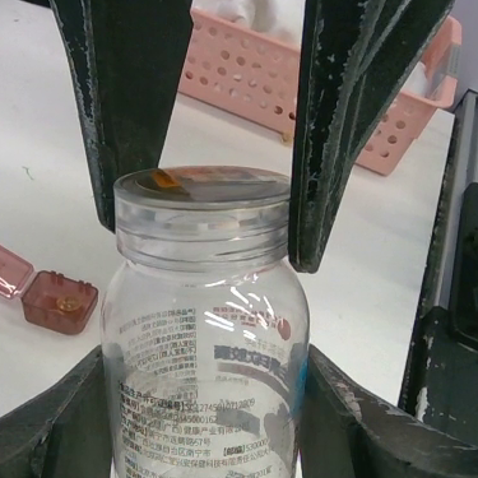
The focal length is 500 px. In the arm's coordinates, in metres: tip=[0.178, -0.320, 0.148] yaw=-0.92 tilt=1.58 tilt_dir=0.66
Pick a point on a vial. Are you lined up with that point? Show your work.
Vial: pixel (205, 316)
Going straight down, the gripper lands at: (207, 355)
Gap right in the image ≈ -0.008 m
Gap up in the image ≈ -0.022 m, after correcting for the viewing angle (in raw pixels, the point is above the landing spot)
Image right, in the arm's axes = (cos(yaw), sin(yaw)) = (cos(-0.92), sin(-0.92)) = (0.606, -0.796)
Image up, in the arm's axes = (-sin(yaw), cos(yaw)) = (0.796, 0.606)
Move = gap right × image right + gap up × image up = -0.008 × (0.606, -0.796) + (-0.022) × (0.796, 0.606) = (-0.022, -0.007) m
New position = tip + move = (0.178, -0.320) + (-0.022, -0.007) = (0.156, -0.327) m
Distance to move = √((-0.022)² + (-0.007)²) = 0.023 m
Lined up (within 0.02 m)? 0.023 ≥ 0.02, so no
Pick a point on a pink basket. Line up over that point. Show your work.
Pink basket: pixel (237, 69)
Going straight down, the gripper lands at: (207, 355)
Gap right in the image ≈ 0.038 m
Gap up in the image ≈ 0.350 m
Image right, in the arm's axes = (cos(yaw), sin(yaw)) = (cos(-0.92), sin(-0.92)) = (0.606, -0.796)
Image up, in the arm's axes = (-sin(yaw), cos(yaw)) = (0.796, 0.606)
Move = gap right × image right + gap up × image up = 0.038 × (0.606, -0.796) + 0.350 × (0.796, 0.606) = (0.302, 0.182) m
New position = tip + move = (0.178, -0.320) + (0.302, 0.182) = (0.480, -0.138) m
Distance to move = √(0.302² + 0.182²) = 0.353 m
Lined up before moving (within 0.02 m)? 0.353 ≥ 0.02, so no
